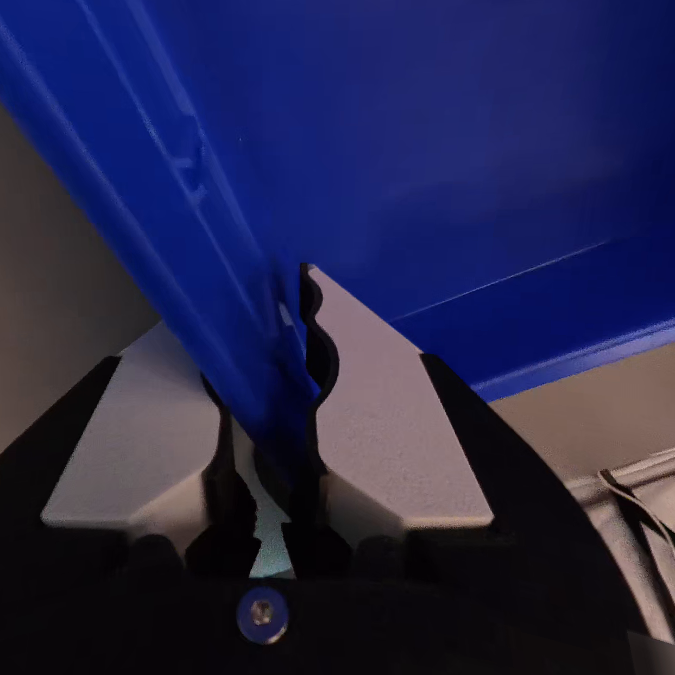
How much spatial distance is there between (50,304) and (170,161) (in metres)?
0.130

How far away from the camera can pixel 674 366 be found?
308 millimetres

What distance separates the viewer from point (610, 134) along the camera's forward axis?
180 mm

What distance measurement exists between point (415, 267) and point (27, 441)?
0.164 metres

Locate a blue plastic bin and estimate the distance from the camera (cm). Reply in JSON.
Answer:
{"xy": [432, 43], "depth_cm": 14.0}

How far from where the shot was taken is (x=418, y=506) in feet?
0.228

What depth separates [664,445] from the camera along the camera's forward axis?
15.16 inches

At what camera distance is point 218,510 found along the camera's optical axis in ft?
0.254

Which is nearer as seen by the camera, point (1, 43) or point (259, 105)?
point (1, 43)

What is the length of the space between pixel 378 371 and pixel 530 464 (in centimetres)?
3.1

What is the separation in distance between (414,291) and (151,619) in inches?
7.02

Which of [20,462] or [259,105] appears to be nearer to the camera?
[20,462]

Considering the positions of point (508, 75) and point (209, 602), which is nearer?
point (209, 602)

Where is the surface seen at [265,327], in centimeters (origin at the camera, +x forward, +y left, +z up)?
(11.0, 1.9, 0.3)

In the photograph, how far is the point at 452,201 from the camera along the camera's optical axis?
0.182 metres

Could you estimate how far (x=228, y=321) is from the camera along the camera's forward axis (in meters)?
0.085

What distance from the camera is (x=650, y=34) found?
0.515 feet

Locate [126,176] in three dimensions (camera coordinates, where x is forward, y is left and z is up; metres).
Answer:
(0.058, 0.031, 0.023)
